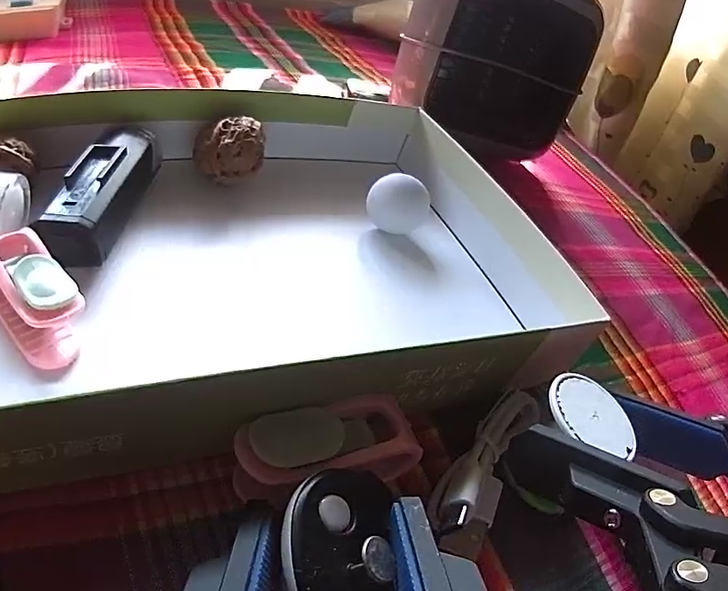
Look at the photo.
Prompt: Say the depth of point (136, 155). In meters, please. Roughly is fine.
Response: The depth is 0.18 m.

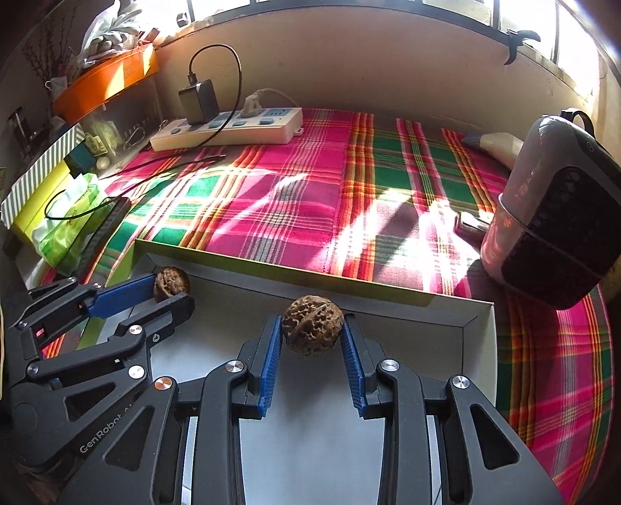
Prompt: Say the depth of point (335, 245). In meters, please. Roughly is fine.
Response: The depth is 0.17 m.

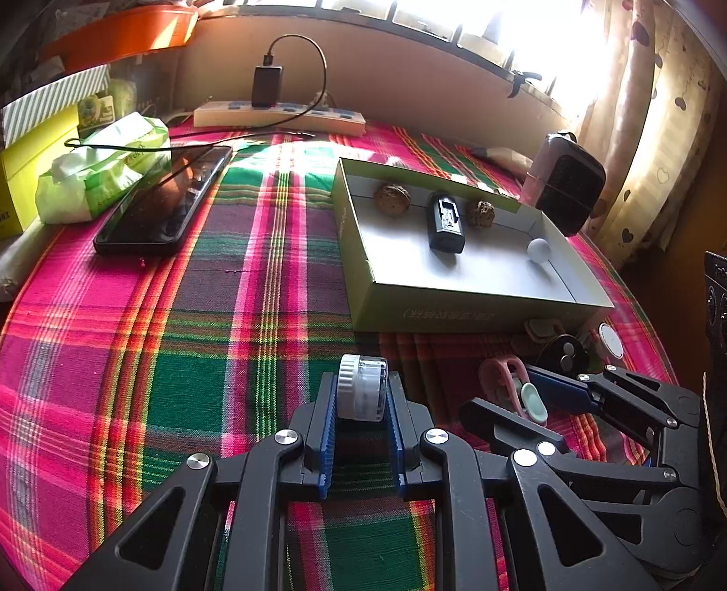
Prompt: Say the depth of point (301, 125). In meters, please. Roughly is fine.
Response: The depth is 0.35 m.

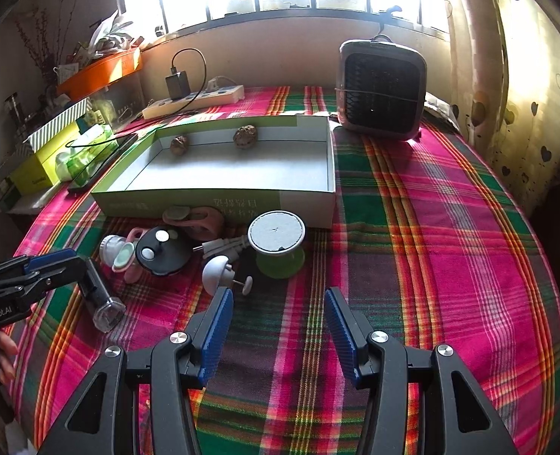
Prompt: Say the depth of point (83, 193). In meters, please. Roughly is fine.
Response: The depth is 0.26 m.

